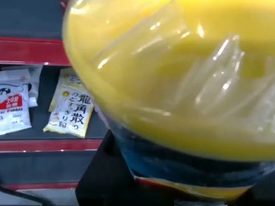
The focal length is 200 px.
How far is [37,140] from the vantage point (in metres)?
0.680

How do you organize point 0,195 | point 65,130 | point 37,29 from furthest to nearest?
point 0,195, point 65,130, point 37,29

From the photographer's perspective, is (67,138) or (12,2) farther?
(67,138)

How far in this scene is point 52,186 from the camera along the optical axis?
1.009 metres

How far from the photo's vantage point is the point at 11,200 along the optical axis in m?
1.004

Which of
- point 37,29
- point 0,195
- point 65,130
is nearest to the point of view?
point 37,29

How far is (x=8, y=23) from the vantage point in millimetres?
334

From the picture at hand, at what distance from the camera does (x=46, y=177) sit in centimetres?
100.8

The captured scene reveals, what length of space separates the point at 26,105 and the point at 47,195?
56.3 centimetres

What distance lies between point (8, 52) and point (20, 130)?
427 mm

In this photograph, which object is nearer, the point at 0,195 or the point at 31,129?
the point at 31,129

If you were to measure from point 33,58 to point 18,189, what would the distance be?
90.6cm

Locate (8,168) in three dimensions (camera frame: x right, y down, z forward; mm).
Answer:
(-594, 306, 1023)

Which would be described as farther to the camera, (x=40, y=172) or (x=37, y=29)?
(x=40, y=172)

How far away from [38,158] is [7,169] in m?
0.136

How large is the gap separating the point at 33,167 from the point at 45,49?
87.3 centimetres

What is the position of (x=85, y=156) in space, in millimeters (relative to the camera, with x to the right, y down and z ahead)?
(-252, 268, 1044)

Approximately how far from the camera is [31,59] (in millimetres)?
340

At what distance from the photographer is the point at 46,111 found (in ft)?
2.375

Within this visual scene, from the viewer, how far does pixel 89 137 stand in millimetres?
686

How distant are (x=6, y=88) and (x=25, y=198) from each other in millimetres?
578

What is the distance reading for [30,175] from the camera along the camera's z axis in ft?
3.322

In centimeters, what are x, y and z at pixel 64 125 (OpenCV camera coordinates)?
(-22.9, 7.4, 67.9)
